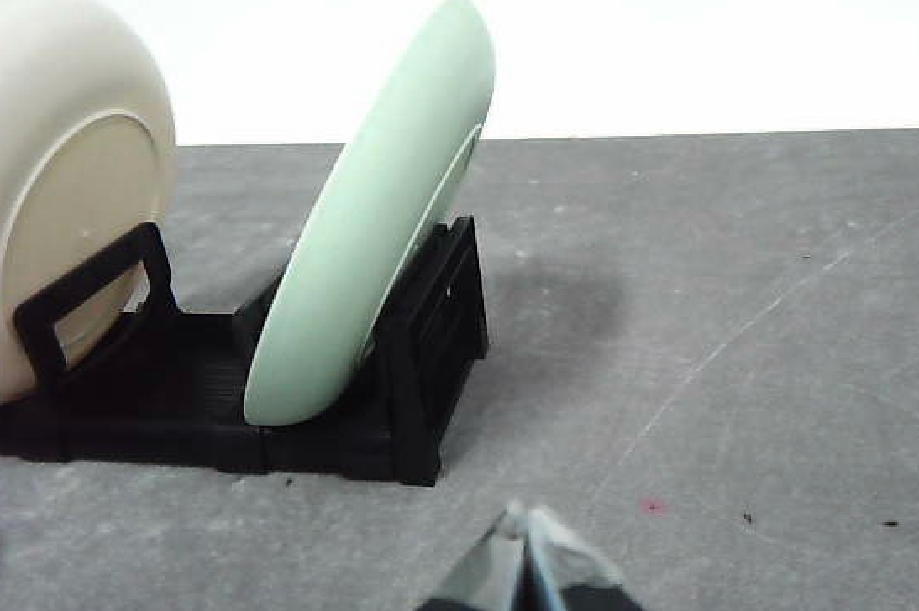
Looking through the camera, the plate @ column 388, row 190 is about 24.4 centimeters away.
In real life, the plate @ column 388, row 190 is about 17.2 centimeters long.
